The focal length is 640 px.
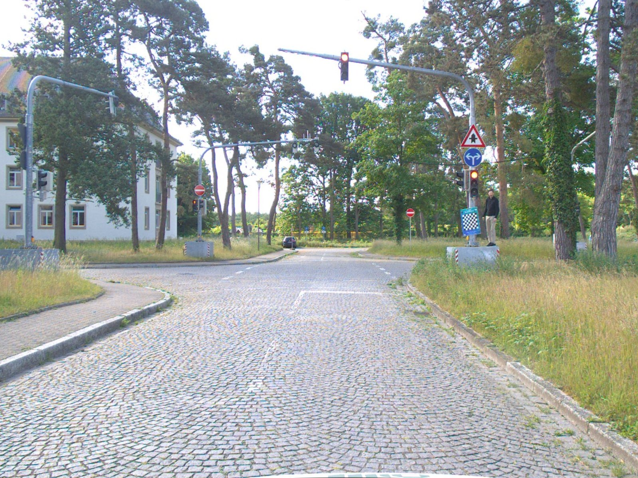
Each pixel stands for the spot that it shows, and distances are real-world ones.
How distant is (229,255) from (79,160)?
412 inches

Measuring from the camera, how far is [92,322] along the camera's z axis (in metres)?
11.2

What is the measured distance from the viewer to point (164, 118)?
4420cm

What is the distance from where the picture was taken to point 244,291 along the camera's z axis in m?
18.1

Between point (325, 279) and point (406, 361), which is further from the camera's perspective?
point (325, 279)

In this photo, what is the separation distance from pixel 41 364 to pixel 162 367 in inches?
75.7

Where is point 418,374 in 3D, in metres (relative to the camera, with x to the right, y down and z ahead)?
(1.14, 1.47, 7.33)

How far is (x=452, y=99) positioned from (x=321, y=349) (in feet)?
149

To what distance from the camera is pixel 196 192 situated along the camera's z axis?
3831 cm

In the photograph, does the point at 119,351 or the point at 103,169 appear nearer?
the point at 119,351

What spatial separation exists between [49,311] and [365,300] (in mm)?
6832

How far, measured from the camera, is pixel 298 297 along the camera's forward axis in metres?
15.9

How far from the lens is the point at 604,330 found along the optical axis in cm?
668

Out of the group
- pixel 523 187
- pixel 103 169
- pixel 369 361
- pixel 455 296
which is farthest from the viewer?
pixel 523 187

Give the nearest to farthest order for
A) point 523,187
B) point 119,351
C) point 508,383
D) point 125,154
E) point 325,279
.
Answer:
point 508,383
point 119,351
point 325,279
point 125,154
point 523,187

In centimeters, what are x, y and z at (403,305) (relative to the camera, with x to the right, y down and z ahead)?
(195, 146, 1479)

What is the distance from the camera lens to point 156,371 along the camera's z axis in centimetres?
761

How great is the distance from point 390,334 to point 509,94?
739 inches

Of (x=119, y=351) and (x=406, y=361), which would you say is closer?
(x=406, y=361)

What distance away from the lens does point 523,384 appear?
715cm

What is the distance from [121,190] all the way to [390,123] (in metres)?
25.8

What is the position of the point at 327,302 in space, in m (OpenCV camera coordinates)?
(0.21, 1.39, 14.63)

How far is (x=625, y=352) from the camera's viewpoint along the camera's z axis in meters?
6.20
